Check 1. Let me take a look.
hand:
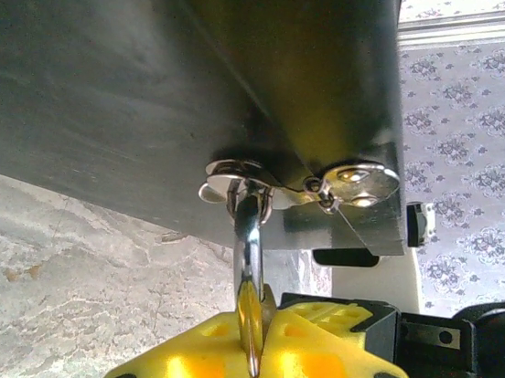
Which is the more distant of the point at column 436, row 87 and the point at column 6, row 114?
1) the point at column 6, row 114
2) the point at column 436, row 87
2) the point at column 436, row 87
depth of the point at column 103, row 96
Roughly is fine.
3 in.
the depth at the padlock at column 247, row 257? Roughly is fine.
3 in.
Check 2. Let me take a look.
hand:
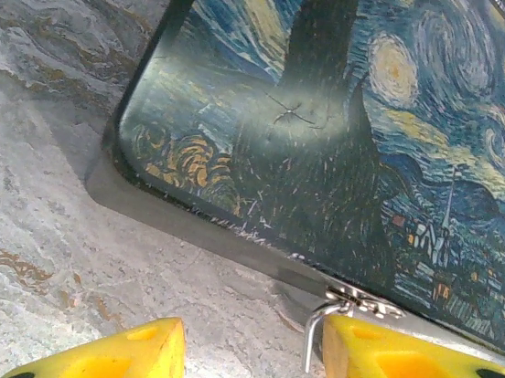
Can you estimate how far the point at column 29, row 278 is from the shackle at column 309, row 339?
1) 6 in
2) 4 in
1) 6 in
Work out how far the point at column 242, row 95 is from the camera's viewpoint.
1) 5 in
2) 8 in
1) 5 in
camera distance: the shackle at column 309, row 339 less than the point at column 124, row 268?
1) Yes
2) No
2) No
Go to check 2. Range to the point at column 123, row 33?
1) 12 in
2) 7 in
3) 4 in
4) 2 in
2) 7 in
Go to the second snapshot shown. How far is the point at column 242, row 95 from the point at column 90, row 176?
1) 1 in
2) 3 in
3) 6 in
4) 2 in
2) 3 in
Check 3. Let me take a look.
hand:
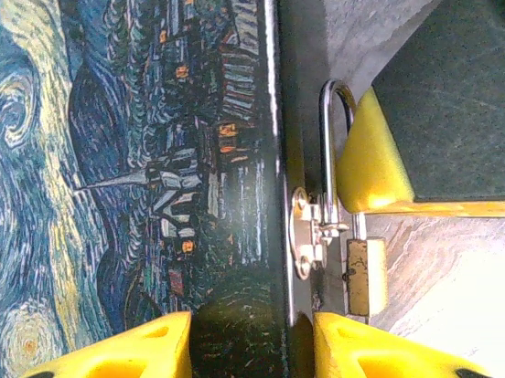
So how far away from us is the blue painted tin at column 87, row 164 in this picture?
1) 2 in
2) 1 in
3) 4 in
3) 4 in
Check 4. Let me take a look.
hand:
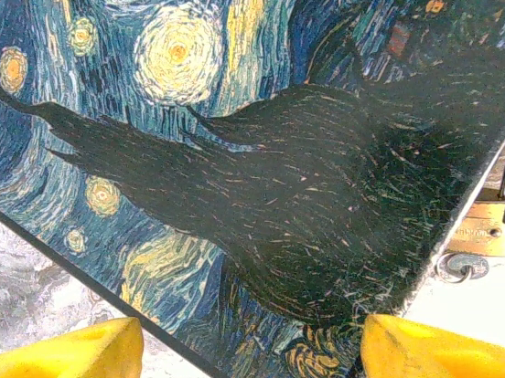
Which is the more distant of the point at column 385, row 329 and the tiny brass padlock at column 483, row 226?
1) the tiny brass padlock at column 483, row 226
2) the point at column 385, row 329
1) the tiny brass padlock at column 483, row 226
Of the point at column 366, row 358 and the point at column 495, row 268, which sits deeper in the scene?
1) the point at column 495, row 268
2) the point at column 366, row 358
1) the point at column 495, row 268
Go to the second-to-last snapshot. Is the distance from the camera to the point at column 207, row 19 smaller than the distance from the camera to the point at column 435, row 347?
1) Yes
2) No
1) Yes
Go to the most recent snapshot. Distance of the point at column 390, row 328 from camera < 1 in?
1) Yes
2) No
2) No
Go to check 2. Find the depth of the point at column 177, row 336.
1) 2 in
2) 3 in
2) 3 in
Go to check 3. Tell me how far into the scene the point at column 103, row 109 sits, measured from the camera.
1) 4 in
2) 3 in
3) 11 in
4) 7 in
1) 4 in
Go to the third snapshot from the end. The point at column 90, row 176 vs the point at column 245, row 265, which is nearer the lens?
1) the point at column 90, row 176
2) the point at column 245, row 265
1) the point at column 90, row 176
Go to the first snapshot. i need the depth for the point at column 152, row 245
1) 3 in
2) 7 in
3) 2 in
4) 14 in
2) 7 in
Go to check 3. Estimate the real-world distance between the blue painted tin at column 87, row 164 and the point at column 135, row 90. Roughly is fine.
1 in.
